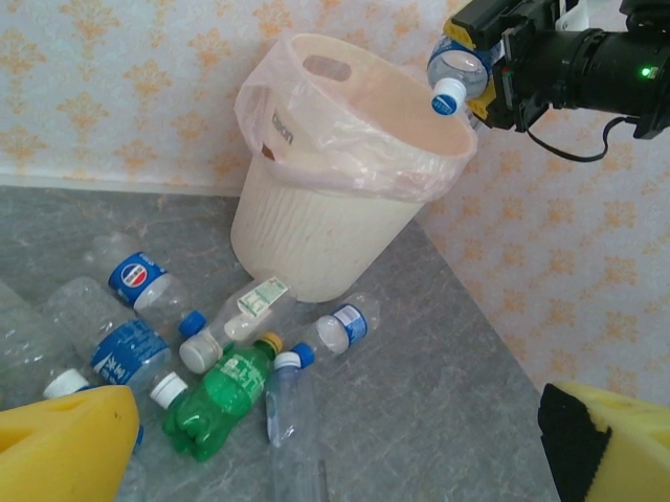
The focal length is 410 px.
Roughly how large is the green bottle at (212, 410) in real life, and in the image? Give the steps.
Actual size ~ 16.0 cm
Edge pixels: (175, 448), (280, 343)
Size in pixels = sqrt((280 - 175)**2 + (448 - 343)**2) = 148 px
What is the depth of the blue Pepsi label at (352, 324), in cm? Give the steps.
Actual size ~ 5.2 cm
Edge pixels: (342, 306), (361, 338)
Size in pixels = sqrt((361 - 342)**2 + (338 - 306)**2) = 37 px
Distance from the camera = focal length * actual size / size in pixels = 410 * 5.2 / 37 = 57.6 cm
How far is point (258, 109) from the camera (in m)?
0.452
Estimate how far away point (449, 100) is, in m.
0.390
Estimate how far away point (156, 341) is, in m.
0.416
